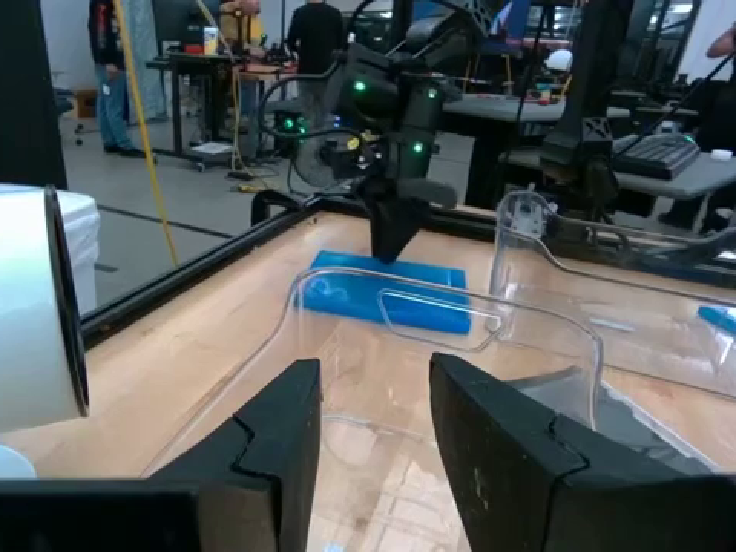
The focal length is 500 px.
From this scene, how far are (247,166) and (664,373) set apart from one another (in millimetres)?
3726

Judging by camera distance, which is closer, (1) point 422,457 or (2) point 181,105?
(1) point 422,457

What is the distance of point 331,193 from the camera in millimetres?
808

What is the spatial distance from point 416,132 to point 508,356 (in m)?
0.246

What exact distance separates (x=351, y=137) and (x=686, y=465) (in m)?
0.400

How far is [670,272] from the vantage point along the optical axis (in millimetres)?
669

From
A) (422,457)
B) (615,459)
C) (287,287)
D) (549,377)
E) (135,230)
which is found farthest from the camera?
(135,230)

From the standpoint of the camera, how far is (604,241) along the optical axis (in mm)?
688

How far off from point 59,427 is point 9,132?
1.853m

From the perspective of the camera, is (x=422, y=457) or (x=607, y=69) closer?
(x=422, y=457)

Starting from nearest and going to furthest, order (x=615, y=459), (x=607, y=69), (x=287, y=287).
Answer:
(x=615, y=459) → (x=287, y=287) → (x=607, y=69)

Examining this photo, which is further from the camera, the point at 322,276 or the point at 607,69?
the point at 607,69

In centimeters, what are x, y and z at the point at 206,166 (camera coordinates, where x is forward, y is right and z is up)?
(403.1, -134.7, 91.1)

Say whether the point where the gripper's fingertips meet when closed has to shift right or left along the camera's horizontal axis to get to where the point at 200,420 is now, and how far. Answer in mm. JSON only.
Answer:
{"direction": "left", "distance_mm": 114}

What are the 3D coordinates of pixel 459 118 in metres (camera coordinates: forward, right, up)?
(1.147, 0.203, 0.356)

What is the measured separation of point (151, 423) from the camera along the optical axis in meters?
0.316

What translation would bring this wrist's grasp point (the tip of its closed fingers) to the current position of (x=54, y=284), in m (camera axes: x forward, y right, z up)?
(0.069, -0.120, 0.017)

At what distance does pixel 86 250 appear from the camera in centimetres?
143.4

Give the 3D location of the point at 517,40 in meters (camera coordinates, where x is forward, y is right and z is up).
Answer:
(1.489, 0.432, 0.687)

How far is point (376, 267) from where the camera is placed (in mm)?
566

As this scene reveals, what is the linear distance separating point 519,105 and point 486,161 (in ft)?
0.590

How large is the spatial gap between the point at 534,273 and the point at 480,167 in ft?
1.803

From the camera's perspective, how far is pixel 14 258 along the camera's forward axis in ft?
0.575

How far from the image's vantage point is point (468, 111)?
1118mm

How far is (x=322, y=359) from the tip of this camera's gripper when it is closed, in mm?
308

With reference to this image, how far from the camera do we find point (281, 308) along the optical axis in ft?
1.582

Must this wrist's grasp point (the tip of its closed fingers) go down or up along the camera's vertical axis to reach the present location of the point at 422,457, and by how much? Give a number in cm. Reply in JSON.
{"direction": "down", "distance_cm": 9.7}
